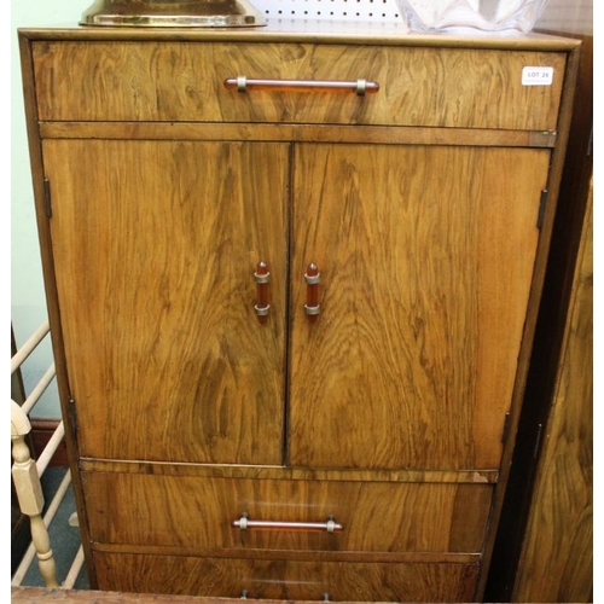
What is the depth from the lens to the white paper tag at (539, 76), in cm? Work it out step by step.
Edge pixels: (521, 76), (553, 76)
Real span across the line of sight ~ 4.7 cm
Span in the image = 553 - 521 = 32 px
Focal length ~ 610 px
Depth = focal length * real span / span in the image = 610 * 4.7 / 32 = 89.6 cm
